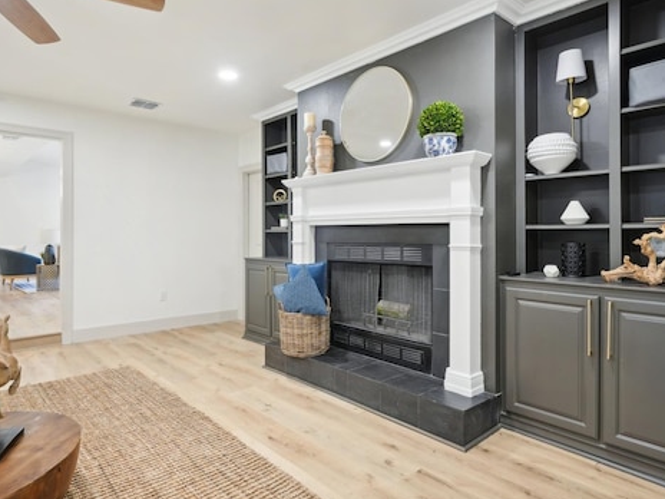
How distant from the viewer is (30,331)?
5116 mm

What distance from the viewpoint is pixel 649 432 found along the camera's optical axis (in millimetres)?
2198

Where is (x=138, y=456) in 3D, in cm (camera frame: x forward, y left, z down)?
(234, 103, 109)

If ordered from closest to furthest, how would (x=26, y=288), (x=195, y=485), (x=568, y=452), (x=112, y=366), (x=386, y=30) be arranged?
(x=195, y=485) < (x=568, y=452) < (x=386, y=30) < (x=112, y=366) < (x=26, y=288)

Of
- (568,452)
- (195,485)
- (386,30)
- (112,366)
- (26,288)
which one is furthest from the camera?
(26,288)

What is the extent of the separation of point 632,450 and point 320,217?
247 cm

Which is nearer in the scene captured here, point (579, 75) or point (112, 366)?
point (579, 75)

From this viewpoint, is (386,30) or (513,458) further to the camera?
(386,30)

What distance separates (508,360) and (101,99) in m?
4.51

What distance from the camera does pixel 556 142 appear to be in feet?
8.54

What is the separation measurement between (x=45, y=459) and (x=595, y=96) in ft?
10.9

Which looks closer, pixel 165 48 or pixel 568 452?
pixel 568 452

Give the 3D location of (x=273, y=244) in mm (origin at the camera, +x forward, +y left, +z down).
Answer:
(5361, 734, -69)

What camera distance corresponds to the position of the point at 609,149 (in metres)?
2.50

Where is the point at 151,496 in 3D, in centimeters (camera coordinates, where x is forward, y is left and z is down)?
(200, 81, 110)

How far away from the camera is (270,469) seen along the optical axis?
7.32 feet

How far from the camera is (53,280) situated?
29.0 feet

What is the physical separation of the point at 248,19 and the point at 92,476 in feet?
9.05

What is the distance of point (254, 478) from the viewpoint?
215 cm

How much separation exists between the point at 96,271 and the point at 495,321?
4.27m

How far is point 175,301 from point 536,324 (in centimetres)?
435

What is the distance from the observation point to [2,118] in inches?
168

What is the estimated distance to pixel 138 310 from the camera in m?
5.25
